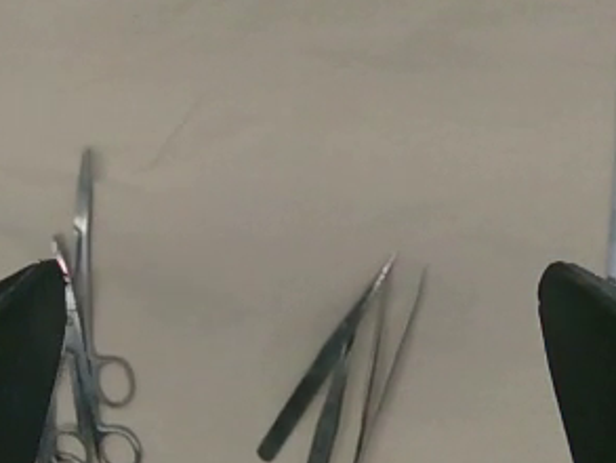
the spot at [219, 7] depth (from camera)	400 mm.
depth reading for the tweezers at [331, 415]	413 mm.
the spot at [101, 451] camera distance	459 mm.
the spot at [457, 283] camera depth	385 mm.
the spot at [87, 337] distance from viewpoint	451 mm.
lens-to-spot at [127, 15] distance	416 mm.
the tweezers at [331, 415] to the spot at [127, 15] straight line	225 mm.
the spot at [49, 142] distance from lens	442 mm.
